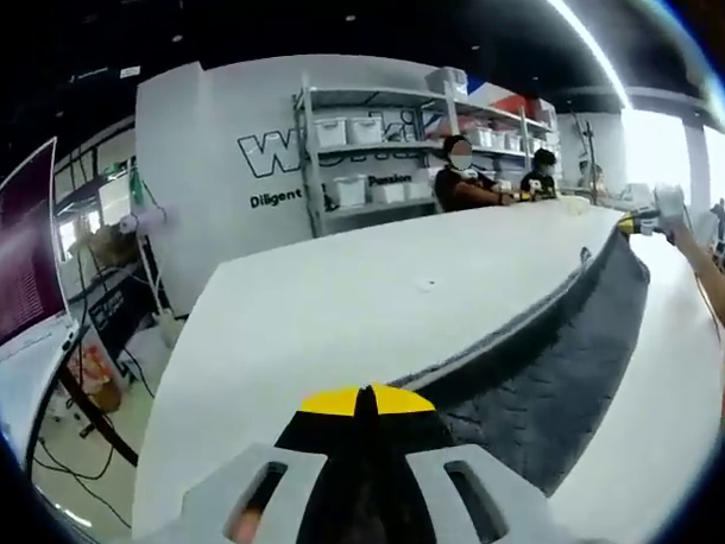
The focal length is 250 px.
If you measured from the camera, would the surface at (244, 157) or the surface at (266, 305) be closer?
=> The surface at (266, 305)
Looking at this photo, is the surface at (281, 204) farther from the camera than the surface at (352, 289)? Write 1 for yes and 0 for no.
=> 1
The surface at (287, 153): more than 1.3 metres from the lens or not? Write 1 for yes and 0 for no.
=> 1
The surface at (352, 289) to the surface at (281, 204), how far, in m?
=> About 2.21 metres
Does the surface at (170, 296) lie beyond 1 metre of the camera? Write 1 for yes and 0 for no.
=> 1
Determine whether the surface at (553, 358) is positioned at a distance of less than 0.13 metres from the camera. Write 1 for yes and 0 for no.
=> 0
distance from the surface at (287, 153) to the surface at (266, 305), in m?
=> About 2.28 metres
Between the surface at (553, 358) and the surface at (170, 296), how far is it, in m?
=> About 2.84 metres
